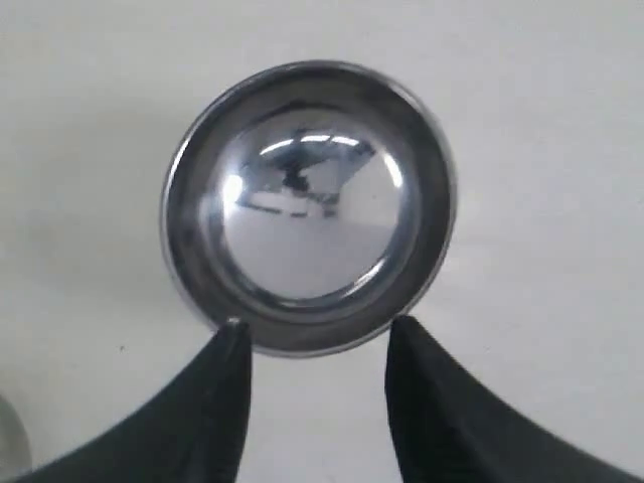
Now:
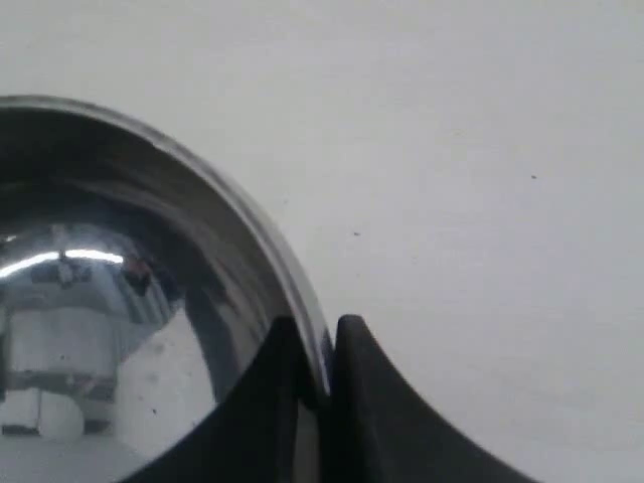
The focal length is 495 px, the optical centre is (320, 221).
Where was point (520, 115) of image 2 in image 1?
[539, 115]
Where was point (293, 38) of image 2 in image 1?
[410, 70]
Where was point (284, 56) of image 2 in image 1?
[404, 79]
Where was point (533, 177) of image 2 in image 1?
[545, 148]
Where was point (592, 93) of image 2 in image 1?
[579, 104]
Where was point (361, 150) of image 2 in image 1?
[447, 131]
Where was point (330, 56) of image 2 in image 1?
[431, 80]
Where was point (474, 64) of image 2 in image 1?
[513, 87]
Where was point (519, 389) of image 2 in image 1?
[532, 259]
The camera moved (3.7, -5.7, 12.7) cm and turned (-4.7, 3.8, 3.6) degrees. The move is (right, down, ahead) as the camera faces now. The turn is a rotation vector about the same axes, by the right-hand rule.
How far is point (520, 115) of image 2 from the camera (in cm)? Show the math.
Same point in image 1: (539, 115)
Lens distortion: small
Without the rotation = (539, 115) rotated by (4.7, -3.8, -3.6) degrees = (497, 63)
Disparity in y = 63 − 115 = -52 px
Pixels from centre = 63 − 221 = -158 px
Depth = (focal length × move down − pixels from centre × move ahead) / disparity = (495 × (-5.7) − (-158) × 12.7) / (-52) = (-2821.5 − (-2006.6)) / (-52) = -814.9 / (-52) = 15.7 cm
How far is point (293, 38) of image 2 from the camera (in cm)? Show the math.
Same point in image 1: (410, 70)
Lens distortion: small
Without the rotation = (410, 70) rotated by (4.7, -3.8, -3.6) degrees = (367, 22)
Disparity in x = 367 − 293 = 74 px
Pixels from centre = 367 − 320 = 47 px
Depth = (focal length × move right − pixels from centre × move ahead) / disparity = (495 × 3.7 − 47 × 12.7) / 74 = (1831.5 − 596.9) / 74 = 1234.6 / 74 = 16.7 cm
